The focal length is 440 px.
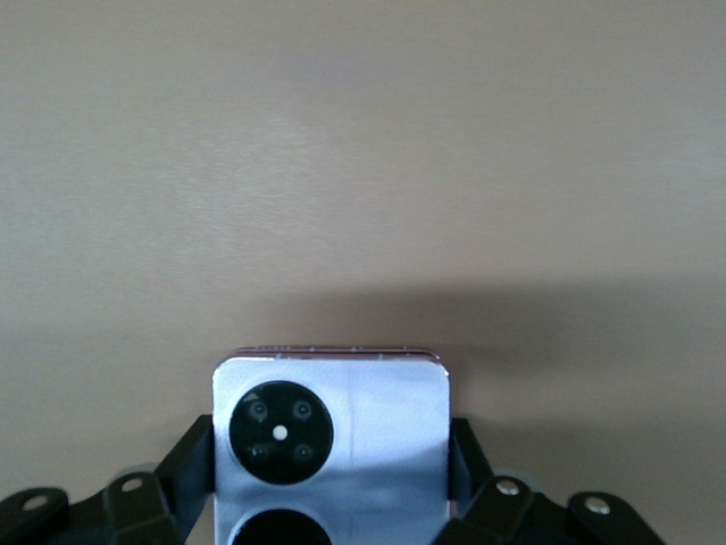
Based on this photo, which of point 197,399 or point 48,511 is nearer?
point 48,511

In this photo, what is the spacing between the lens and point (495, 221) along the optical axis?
14.9cm

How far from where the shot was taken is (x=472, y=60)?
14.9cm

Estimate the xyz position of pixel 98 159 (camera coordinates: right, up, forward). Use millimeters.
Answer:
(-95, 40, 157)

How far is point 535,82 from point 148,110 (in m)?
0.135

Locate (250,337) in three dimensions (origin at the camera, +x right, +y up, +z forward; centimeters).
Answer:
(-4.0, -2.3, 15.5)

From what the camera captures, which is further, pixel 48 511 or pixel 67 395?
pixel 67 395

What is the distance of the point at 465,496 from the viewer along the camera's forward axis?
0.397 ft

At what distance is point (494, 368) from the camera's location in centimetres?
15.0

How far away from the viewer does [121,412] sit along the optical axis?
0.521 ft

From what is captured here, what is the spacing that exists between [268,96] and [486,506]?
0.141 meters

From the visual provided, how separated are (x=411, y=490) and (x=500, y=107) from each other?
5.02 inches

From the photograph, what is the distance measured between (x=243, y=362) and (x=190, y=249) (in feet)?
0.159

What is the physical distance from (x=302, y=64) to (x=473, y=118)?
6.2cm

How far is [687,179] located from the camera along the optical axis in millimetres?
145

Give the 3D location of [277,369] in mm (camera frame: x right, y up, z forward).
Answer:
(-26, -29, 133)

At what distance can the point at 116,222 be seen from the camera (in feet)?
0.516

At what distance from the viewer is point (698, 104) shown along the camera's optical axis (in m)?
0.144

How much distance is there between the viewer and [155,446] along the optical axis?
158 mm

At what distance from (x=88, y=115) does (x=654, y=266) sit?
205 millimetres

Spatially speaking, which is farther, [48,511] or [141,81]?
[141,81]
